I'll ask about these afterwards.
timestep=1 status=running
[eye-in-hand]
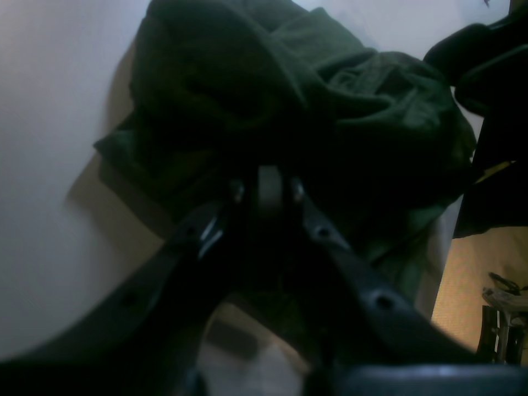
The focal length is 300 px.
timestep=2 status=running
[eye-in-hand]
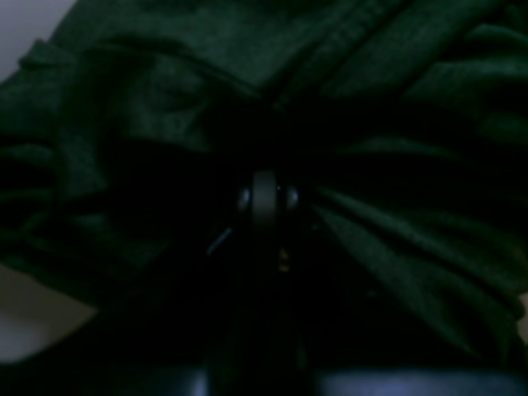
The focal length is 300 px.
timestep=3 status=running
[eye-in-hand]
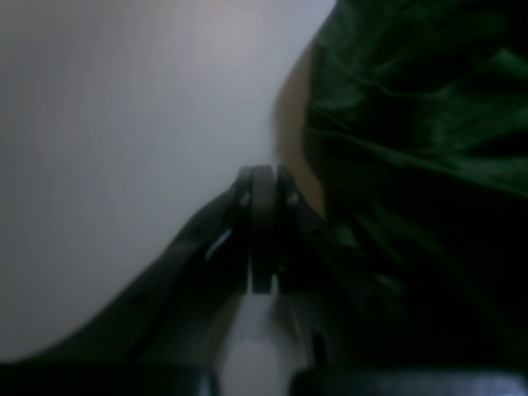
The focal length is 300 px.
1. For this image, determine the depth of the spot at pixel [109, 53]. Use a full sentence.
From where the picture was taken, the spot at pixel [109, 53] is about 128 mm away.
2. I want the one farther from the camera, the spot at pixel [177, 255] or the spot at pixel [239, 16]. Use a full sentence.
Of the spot at pixel [177, 255] and the spot at pixel [239, 16], the more distant from the viewpoint is the spot at pixel [239, 16].
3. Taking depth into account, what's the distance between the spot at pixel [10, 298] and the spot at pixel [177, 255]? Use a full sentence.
As the crow flies, the spot at pixel [10, 298] to the spot at pixel [177, 255] is 97 mm.
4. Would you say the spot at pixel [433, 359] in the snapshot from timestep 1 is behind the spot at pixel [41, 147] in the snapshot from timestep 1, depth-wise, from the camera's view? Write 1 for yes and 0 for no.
0
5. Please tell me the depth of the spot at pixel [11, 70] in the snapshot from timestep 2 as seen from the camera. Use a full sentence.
The z-distance from the camera to the spot at pixel [11, 70] in the snapshot from timestep 2 is 95 mm.
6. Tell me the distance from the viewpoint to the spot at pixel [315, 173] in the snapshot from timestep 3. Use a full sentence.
The z-distance from the camera to the spot at pixel [315, 173] in the snapshot from timestep 3 is 127 mm.
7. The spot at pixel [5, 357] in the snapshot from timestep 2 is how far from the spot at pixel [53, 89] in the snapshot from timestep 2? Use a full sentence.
Measured in 3D, the distance from the spot at pixel [53, 89] in the snapshot from timestep 2 to the spot at pixel [5, 357] in the snapshot from timestep 2 is 95 mm.
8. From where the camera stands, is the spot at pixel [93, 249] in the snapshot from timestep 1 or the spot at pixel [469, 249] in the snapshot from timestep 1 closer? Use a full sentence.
For the spot at pixel [93, 249] in the snapshot from timestep 1 versus the spot at pixel [469, 249] in the snapshot from timestep 1, closer to the camera is the spot at pixel [93, 249] in the snapshot from timestep 1.
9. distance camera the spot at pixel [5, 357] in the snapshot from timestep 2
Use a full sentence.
The depth at the spot at pixel [5, 357] in the snapshot from timestep 2 is 103 mm.
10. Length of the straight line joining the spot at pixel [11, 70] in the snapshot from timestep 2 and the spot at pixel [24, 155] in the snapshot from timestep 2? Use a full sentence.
distance from the spot at pixel [11, 70] in the snapshot from timestep 2 to the spot at pixel [24, 155] in the snapshot from timestep 2 is roughly 30 mm
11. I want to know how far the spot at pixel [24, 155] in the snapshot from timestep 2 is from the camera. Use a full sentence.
The spot at pixel [24, 155] in the snapshot from timestep 2 is at a depth of 89 mm.
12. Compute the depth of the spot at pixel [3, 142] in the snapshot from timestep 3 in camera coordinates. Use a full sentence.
From where the picture was taken, the spot at pixel [3, 142] in the snapshot from timestep 3 is about 122 mm away.
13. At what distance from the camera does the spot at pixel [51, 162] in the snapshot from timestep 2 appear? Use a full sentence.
The camera's distance to the spot at pixel [51, 162] in the snapshot from timestep 2 comes out to 91 mm.
